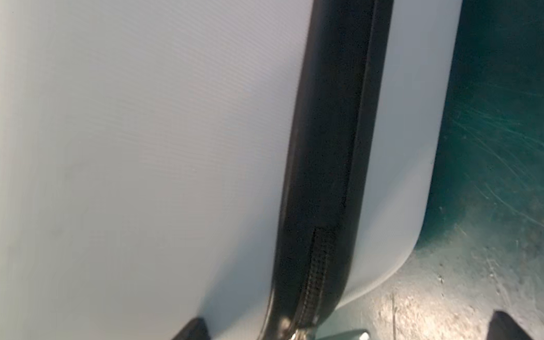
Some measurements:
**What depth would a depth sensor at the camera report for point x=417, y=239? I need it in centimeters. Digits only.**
20.5

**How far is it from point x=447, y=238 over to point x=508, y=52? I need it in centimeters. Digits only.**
10.2

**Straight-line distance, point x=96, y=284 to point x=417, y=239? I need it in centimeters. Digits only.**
17.3

